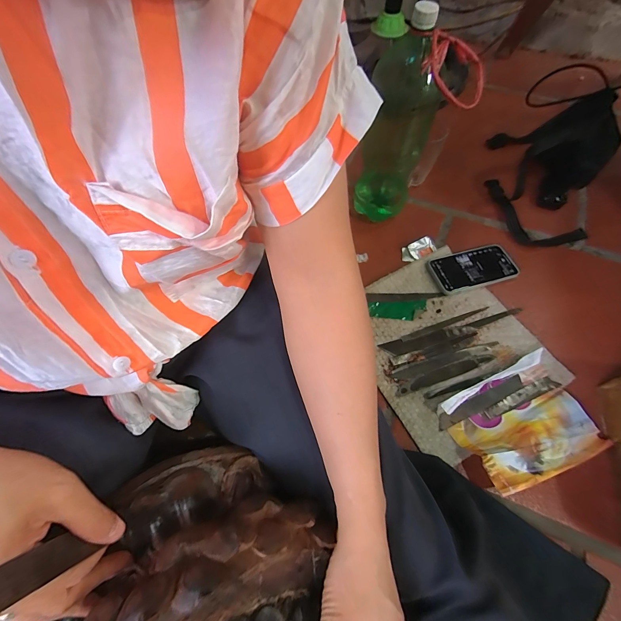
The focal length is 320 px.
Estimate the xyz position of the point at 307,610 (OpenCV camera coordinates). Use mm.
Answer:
(-3, 235, 248)

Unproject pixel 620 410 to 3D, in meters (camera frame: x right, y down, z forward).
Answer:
(0.426, 0.138, 0.436)

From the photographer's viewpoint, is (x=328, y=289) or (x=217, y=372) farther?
(x=217, y=372)

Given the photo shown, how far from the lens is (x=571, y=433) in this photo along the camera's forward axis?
1.448 ft

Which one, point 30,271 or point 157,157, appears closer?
point 157,157

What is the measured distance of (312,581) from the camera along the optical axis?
0.261 m

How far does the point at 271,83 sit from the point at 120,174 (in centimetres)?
9.2

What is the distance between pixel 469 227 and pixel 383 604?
62.6 cm

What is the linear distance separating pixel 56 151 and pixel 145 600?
253mm

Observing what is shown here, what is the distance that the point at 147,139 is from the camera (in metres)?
0.159

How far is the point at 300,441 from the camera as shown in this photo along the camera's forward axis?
28.6 cm

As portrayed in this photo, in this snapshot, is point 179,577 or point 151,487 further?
point 151,487

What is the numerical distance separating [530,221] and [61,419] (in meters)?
0.855

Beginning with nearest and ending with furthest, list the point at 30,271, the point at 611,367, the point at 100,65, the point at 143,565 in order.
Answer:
the point at 100,65
the point at 30,271
the point at 143,565
the point at 611,367

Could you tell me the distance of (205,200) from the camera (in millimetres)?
189

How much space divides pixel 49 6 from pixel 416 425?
519 mm

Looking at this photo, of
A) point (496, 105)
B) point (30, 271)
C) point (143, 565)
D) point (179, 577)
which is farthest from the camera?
point (496, 105)

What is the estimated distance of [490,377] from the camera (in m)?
0.479

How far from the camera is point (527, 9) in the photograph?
814mm

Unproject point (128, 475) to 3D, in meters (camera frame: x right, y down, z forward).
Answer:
(-0.161, 0.146, 0.280)

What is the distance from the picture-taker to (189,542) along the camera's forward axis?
0.722 feet

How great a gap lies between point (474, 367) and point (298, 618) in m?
0.406

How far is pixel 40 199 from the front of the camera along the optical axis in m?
0.171
